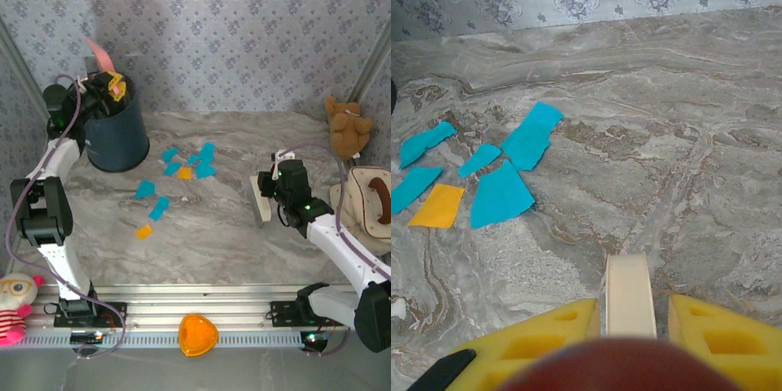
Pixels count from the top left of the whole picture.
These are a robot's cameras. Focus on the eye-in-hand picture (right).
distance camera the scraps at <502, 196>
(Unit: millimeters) 343 millimeters
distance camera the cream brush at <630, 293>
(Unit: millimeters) 159 millimeters
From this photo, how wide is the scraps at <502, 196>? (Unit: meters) 0.063 meters
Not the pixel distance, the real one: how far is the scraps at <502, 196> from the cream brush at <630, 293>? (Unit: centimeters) 23.0 centimeters
